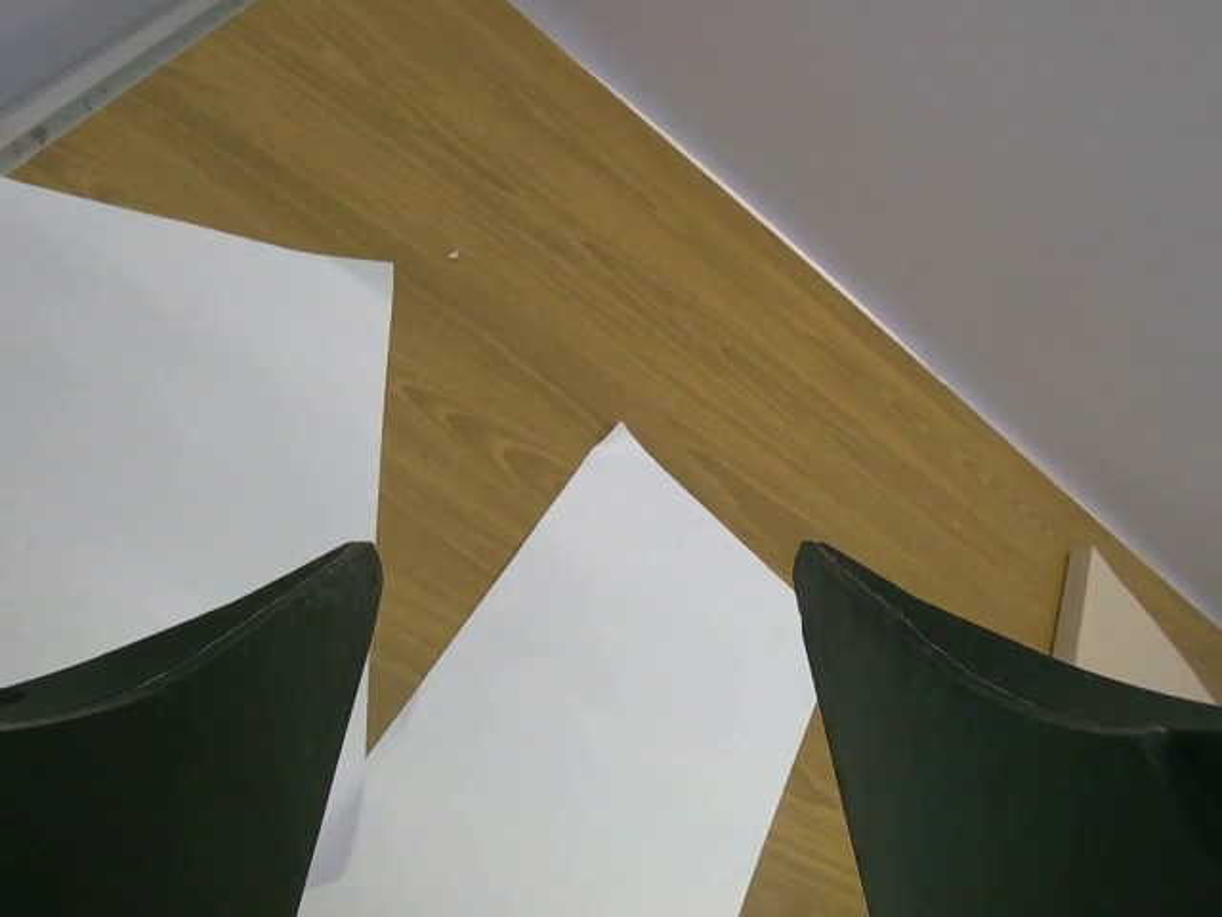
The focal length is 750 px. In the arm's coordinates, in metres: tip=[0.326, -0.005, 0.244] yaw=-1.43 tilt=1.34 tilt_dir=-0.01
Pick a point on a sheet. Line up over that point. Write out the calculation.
Sheet: at (592, 753)
Spot straight below the gripper: (333, 692)
Gap right in the image ≈ 0.130 m
Gap up in the image ≈ -0.021 m
Image right, in the arm's axes = (cos(yaw), sin(yaw)) = (cos(-1.43), sin(-1.43)) = (0.140, -0.990)
Image up, in the arm's axes = (-sin(yaw), cos(yaw)) = (0.990, 0.140)
Move = gap right × image right + gap up × image up = 0.130 × (0.140, -0.990) + (-0.021) × (0.990, 0.140) = (-0.003, -0.132) m
Target = tip + move = (0.326, -0.005) + (-0.003, -0.132) = (0.323, -0.137) m
Length of the move = √((-0.003)² + (-0.132)²) = 0.132 m
Lined up before the move (within 0.02 m)? 0.132 ≥ 0.02, so no
